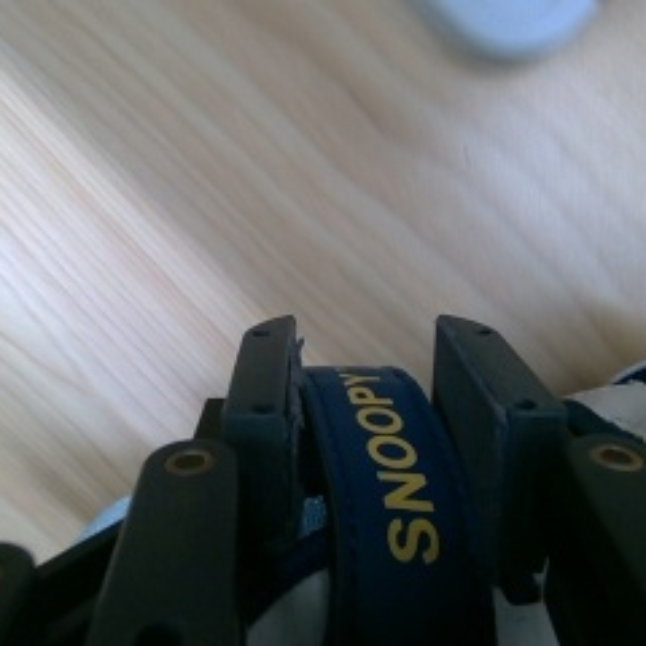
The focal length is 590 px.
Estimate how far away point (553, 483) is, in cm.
7.2
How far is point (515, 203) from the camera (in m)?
0.162
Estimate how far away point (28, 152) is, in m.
0.154
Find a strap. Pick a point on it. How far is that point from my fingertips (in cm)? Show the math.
Where the fingertips would meet: pixel (363, 356), depth ≈ 11.2 cm
Strap: pixel (410, 590), depth ≈ 7.3 cm
Forward = object depth − fingertip depth = 7.3 − 11.2 = -3.9 cm
Right of the fingertips ≈ 0.3 cm
Down from the fingertips ≈ 2.7 cm
Distance = √(forward² + right² + down²) = √((-3.9)² + 0.3² + 2.7²) = 4.8 cm
